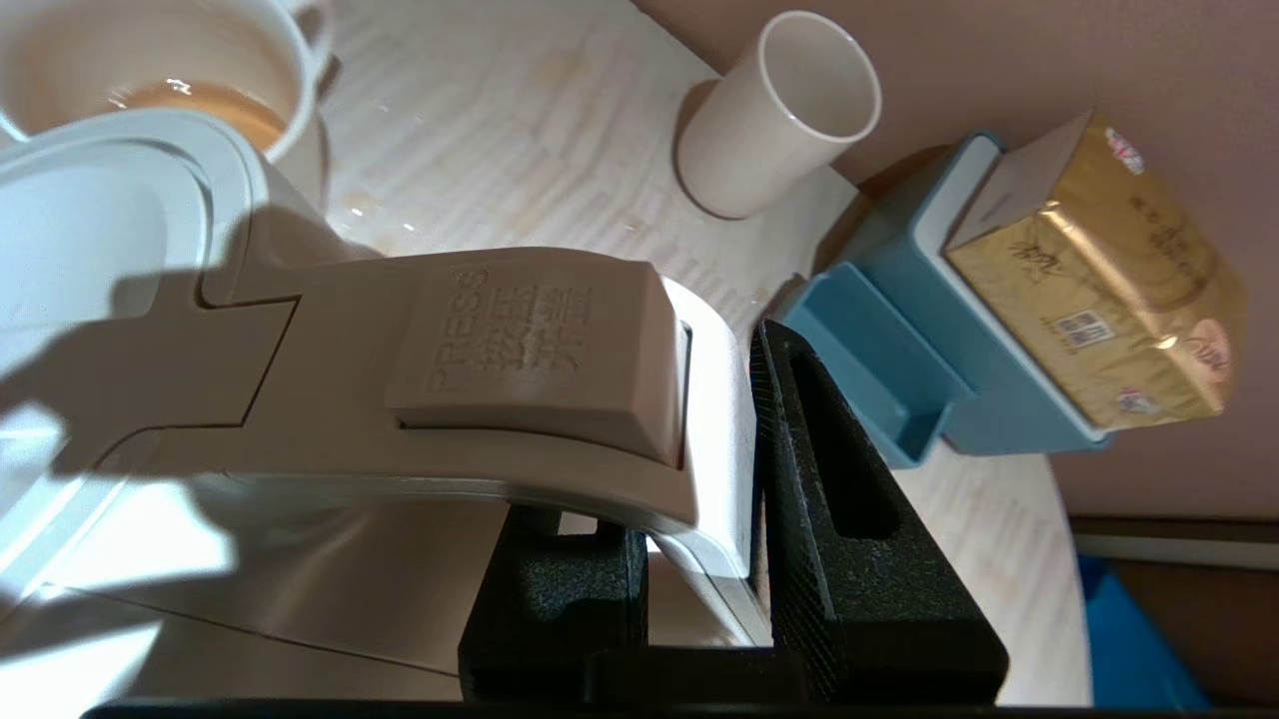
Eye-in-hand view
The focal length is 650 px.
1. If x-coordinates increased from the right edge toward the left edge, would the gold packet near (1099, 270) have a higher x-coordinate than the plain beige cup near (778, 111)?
no
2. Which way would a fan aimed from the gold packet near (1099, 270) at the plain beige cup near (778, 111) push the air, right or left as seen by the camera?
left
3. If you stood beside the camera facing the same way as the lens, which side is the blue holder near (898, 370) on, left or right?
right
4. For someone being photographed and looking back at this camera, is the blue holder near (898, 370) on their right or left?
left
